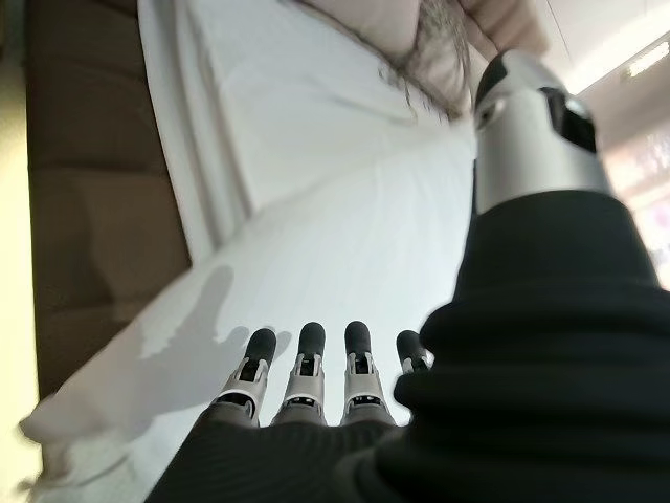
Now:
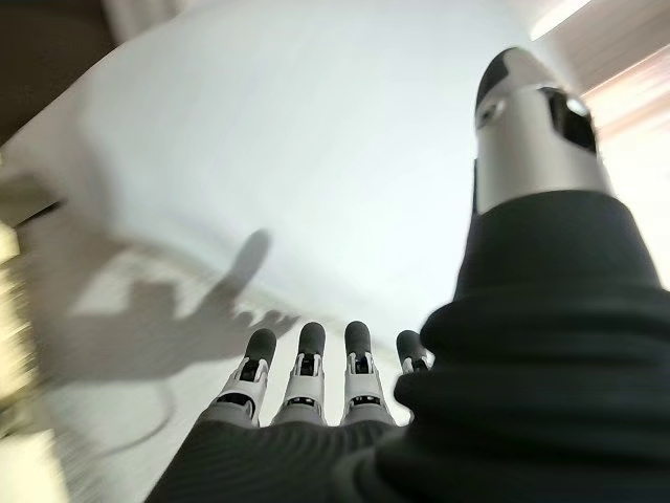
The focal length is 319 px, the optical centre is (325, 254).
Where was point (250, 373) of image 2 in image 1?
on the gripper
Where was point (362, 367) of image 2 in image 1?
on the gripper
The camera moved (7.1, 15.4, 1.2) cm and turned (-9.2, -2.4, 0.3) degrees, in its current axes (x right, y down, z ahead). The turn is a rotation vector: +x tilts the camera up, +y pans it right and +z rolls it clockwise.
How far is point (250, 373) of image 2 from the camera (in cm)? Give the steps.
In image 1: it moves with the camera, so can't triangulate
Depth by eye ≈ 12.4 cm
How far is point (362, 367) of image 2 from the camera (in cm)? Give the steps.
In image 1: it moves with the camera, so can't triangulate
Depth by eye ≈ 12.6 cm
